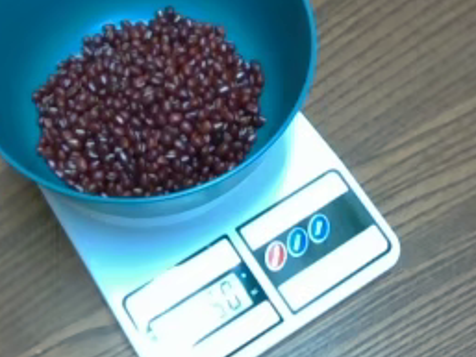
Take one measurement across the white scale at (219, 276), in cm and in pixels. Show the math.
Real size ≈ 15.2 cm
Edge pixels: (107, 301), (341, 161)
Size in pixels = √((341 − 107)² + (301 − 161)²) = 273 px
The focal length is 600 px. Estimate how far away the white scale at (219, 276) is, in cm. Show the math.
Depth = focal length × real size ÷ size in pixels = 600 × 15.2 ÷ 273 = 33.4 cm
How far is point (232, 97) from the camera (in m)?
0.327
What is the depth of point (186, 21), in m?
0.354
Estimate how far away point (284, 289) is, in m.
0.322
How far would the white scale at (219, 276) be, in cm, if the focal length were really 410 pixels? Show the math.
Depth = focal length × real size ÷ size in pixels = 410 × 15.2 ÷ 273 = 22.8 cm
